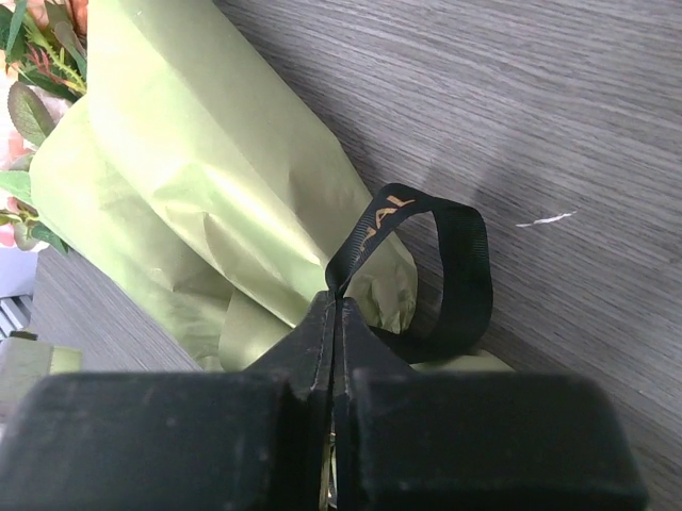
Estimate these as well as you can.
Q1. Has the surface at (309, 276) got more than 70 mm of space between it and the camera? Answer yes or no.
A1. yes

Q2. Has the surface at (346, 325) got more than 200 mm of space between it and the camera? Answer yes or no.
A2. no

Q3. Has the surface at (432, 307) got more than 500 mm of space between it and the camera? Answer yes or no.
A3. no

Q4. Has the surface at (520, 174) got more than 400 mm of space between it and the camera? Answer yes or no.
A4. no

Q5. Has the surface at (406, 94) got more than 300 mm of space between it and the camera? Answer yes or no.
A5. no

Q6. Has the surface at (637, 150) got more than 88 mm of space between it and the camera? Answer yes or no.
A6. yes

